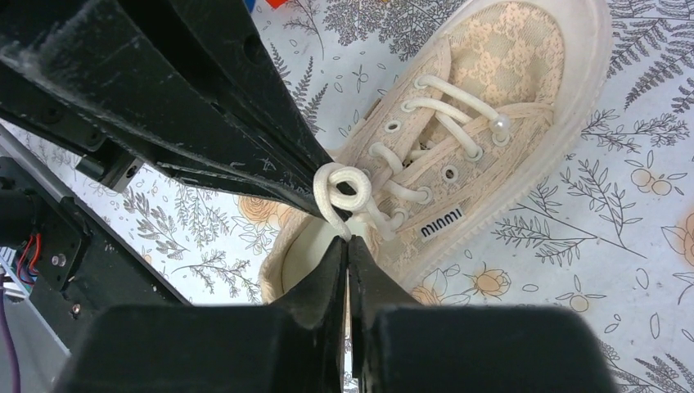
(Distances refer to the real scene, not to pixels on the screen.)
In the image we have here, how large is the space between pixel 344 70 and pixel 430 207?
14.4cm

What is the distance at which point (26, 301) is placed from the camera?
401 mm

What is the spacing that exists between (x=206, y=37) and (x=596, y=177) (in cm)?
21.1

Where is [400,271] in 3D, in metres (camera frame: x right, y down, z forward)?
(0.026, 0.037, 0.182)

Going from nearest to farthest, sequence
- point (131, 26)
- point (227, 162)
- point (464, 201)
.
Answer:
point (131, 26) < point (227, 162) < point (464, 201)

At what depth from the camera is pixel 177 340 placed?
3.2 cm

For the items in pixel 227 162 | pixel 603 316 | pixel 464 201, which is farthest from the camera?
pixel 603 316

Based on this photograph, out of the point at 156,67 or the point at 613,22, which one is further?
the point at 613,22

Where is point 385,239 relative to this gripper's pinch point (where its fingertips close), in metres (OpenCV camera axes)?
(0.018, 0.000, 0.018)

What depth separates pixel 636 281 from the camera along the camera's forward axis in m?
0.190

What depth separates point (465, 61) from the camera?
0.198 meters

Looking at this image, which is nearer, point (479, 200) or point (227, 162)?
point (227, 162)

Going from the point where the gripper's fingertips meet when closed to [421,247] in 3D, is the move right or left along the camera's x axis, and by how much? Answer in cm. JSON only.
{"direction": "right", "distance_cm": 3.7}

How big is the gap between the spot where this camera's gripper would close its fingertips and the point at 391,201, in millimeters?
37

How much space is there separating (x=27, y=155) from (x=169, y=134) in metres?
0.477

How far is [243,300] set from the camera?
0.287 m

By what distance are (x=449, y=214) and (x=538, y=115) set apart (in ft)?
0.209

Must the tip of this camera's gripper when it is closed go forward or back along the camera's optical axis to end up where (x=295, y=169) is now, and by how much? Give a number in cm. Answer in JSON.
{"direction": "back", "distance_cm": 1.8}

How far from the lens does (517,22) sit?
6.97 inches

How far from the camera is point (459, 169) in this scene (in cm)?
17.4

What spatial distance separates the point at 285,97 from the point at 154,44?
0.043 metres

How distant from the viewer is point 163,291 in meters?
0.323

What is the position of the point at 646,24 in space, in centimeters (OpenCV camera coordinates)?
(16.6, -9.9, 19.7)

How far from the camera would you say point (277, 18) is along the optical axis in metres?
0.296

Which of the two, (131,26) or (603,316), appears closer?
(131,26)

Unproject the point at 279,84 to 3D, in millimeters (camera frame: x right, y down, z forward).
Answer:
(-23, -38, 117)

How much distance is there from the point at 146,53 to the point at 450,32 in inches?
6.29
